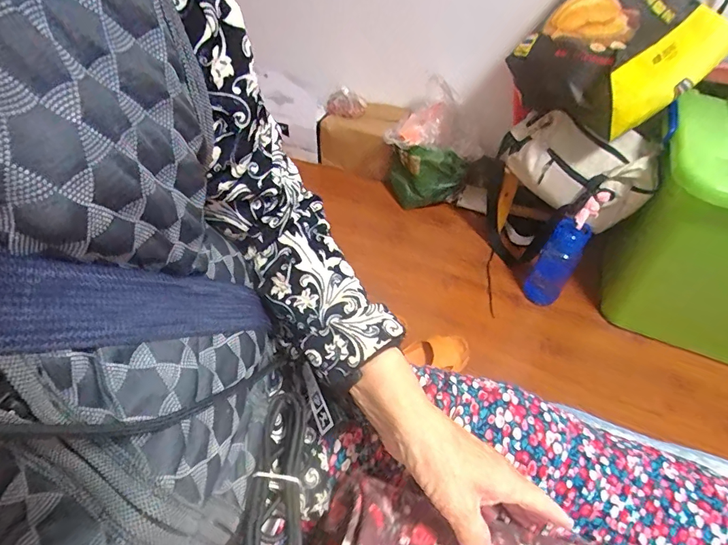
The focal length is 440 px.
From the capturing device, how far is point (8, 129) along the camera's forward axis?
13.8 cm

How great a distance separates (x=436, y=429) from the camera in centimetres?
31.3

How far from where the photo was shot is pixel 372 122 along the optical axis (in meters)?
1.516

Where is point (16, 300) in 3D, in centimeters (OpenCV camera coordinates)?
(-12.8, 1.0, 16.3)

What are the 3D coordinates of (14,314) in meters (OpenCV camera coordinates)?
(-0.129, 0.016, 0.162)

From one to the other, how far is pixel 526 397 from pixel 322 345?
0.727ft

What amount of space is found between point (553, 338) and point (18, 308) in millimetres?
1205

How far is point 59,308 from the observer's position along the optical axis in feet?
0.586

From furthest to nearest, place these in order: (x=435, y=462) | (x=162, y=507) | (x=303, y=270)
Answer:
1. (x=303, y=270)
2. (x=435, y=462)
3. (x=162, y=507)

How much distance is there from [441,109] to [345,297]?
1.268 meters

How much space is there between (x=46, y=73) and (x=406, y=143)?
49.70 inches

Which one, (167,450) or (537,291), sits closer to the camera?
(167,450)

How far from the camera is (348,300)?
348 mm

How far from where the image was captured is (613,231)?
1.301m

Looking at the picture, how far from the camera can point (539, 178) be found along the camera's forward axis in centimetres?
118.5

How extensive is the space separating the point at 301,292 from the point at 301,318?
0.067 ft

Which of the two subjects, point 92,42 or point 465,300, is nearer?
point 92,42

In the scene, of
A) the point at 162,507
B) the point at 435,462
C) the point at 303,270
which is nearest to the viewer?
the point at 162,507

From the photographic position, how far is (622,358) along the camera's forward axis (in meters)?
1.120

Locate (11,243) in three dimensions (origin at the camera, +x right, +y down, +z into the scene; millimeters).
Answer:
(-128, -10, 160)

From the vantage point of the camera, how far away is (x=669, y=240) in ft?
3.699

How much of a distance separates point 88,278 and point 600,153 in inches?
49.06

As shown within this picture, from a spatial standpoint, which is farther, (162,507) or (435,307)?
(435,307)
